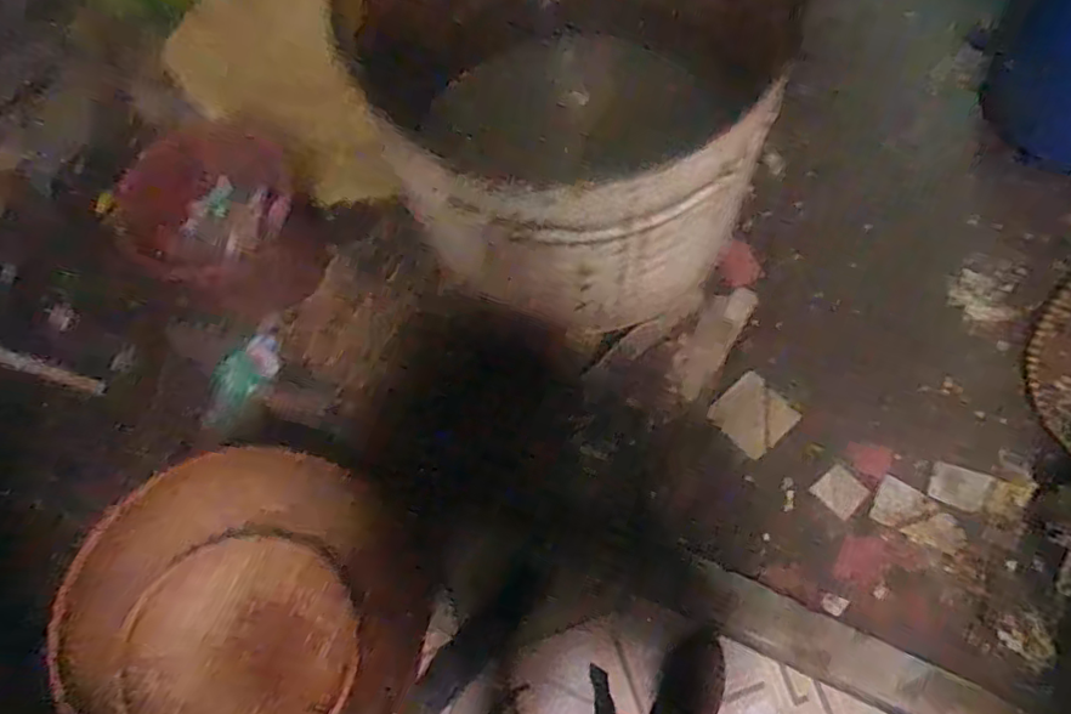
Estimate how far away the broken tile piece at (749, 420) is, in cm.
137.6
